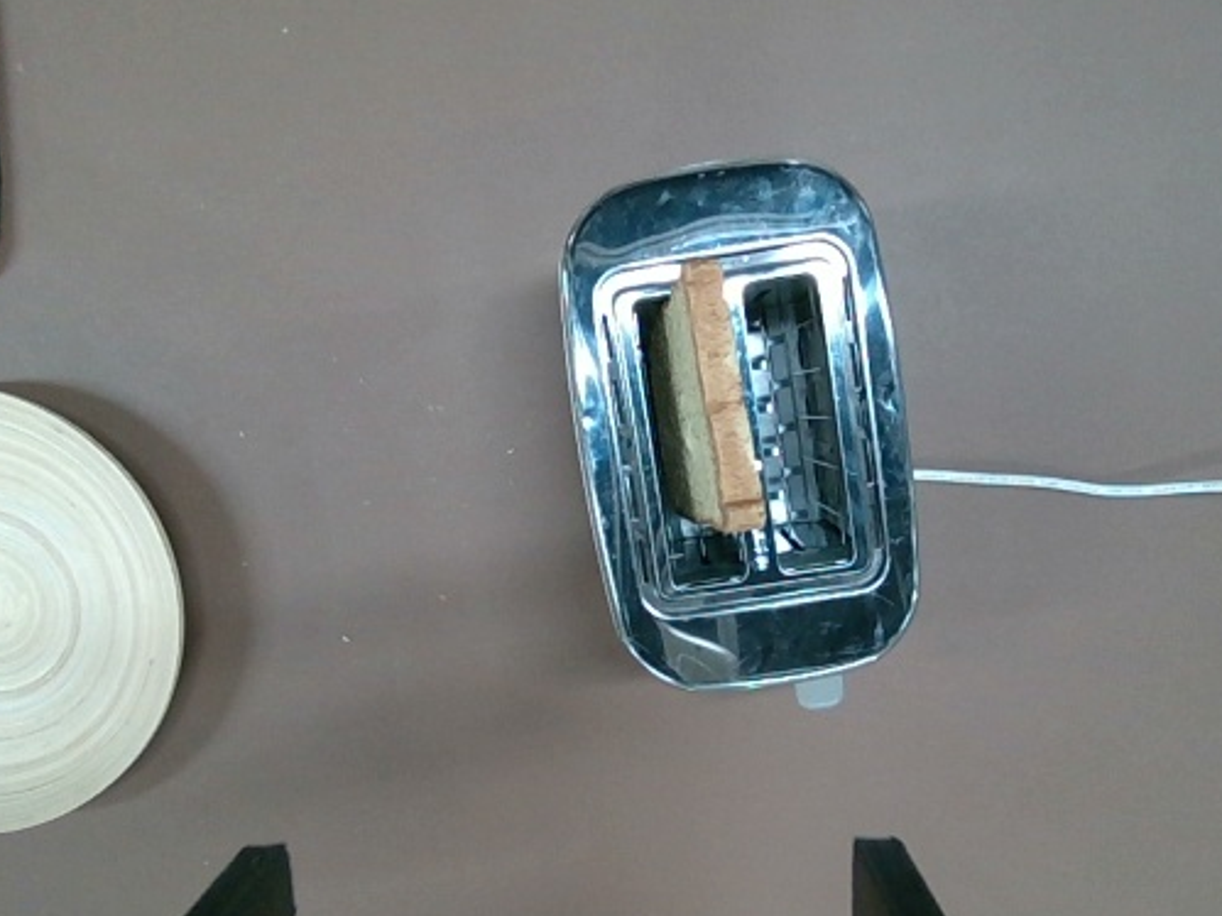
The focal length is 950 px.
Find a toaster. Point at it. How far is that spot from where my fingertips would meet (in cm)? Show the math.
Where the fingertips would meet: at (575, 858), depth ~ 16.4 cm
Toaster: at (792, 601), depth ~ 45.0 cm
Ahead = object depth - fingertip depth = 45.0 - 16.4 = 28.6 cm
Right of the fingertips ~ 8.4 cm
Down from the fingertips ~ -1.8 cm
Straight-line distance = sqrt(ahead**2 + right**2 + down**2) = sqrt(28.6**2 + 8.4**2 + (-1.8)**2) = 29.9 cm
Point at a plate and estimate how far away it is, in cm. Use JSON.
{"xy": [13, 581], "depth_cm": 62.1}
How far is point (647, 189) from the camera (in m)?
0.44
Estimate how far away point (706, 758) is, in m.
0.65
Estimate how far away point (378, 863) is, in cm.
66.6
